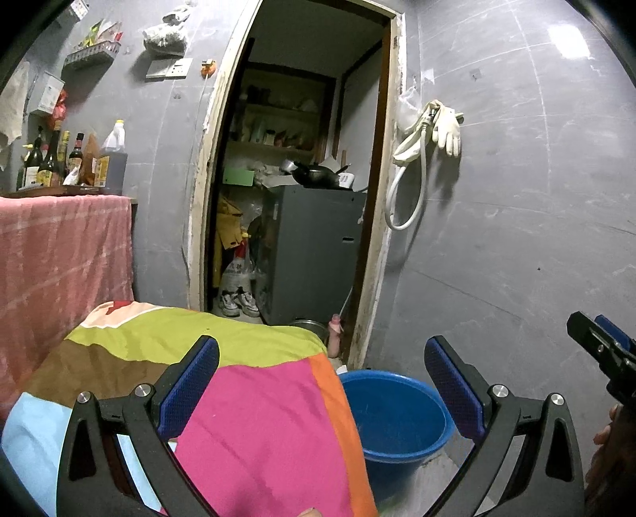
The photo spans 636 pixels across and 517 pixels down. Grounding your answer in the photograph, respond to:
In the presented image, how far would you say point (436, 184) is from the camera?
2.699 ft

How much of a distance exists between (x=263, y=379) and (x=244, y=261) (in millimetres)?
1497

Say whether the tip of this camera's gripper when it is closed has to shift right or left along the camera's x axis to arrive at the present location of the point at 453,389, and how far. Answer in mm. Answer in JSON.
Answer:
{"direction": "right", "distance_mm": 53}

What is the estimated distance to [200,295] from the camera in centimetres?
80.5

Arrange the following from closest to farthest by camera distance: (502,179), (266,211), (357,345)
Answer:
1. (502,179)
2. (357,345)
3. (266,211)

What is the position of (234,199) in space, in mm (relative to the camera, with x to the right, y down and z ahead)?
(-676, -549, 1816)

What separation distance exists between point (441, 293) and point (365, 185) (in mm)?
884

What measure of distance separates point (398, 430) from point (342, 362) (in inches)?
28.26

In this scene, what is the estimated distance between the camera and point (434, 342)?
101 millimetres

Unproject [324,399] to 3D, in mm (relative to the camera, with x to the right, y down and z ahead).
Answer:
(7, 163, 273)

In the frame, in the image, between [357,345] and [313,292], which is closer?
[357,345]

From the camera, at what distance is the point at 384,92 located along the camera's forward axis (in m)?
0.880

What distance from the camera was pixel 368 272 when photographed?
40.64 inches

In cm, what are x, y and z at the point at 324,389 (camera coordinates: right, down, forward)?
(0.6, 15.7, 28.9)

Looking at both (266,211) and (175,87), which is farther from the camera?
(266,211)

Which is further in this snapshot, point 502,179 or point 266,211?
point 266,211

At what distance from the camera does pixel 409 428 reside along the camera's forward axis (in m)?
0.454

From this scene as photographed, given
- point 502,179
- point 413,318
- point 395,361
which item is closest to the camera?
point 502,179

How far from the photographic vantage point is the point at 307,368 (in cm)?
32.6

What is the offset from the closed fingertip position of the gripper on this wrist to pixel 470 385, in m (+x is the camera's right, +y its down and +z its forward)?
(0.055, 0.008, -0.062)

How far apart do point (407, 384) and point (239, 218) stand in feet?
5.183

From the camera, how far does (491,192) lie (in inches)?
23.08

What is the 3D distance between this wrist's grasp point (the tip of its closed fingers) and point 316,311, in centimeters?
125.9

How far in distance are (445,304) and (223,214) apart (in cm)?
147.9

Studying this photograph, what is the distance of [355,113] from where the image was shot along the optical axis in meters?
1.540

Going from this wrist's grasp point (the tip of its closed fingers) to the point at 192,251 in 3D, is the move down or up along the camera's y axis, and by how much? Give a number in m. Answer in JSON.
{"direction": "up", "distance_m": 0.091}

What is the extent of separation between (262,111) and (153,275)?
1755 millimetres
